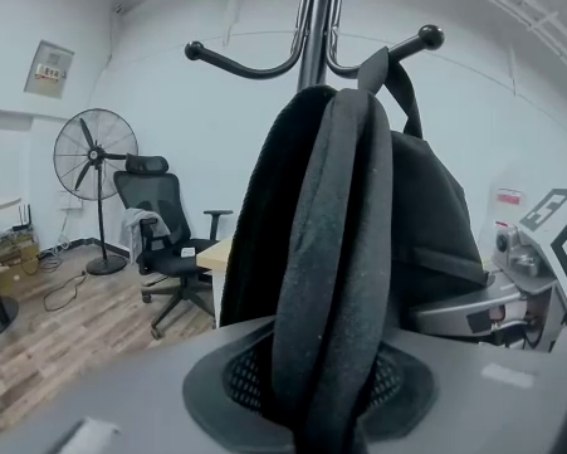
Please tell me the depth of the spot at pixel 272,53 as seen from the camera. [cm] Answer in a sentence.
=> From where the picture was taken, the spot at pixel 272,53 is about 111.8 cm away.
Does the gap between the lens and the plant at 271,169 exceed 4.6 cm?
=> I can't tell, because I don't see any plant.
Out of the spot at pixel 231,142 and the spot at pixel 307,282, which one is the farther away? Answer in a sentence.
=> Of the pair the spot at pixel 231,142 and the spot at pixel 307,282, the one farther out is the spot at pixel 231,142.
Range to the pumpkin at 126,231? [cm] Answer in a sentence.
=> I don't see any pumpkin in this image.
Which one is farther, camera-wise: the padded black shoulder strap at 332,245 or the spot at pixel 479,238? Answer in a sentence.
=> In terms of distance to the camera, between the padded black shoulder strap at 332,245 and the spot at pixel 479,238 the larger belongs to the spot at pixel 479,238.
